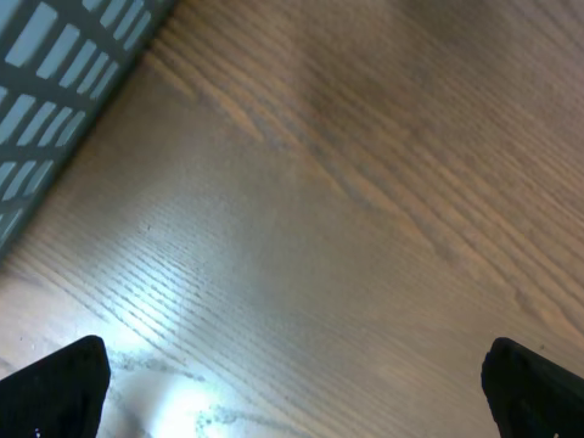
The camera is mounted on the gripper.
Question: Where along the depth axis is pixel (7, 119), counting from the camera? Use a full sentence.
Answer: The camera's distance to pixel (7, 119) comes out to 17 cm.

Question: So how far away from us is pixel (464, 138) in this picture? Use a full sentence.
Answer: Measured from the camera, pixel (464, 138) is 31 cm away.

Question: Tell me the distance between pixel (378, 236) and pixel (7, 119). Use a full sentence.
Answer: The Euclidean distance from pixel (378, 236) to pixel (7, 119) measures 25 cm.

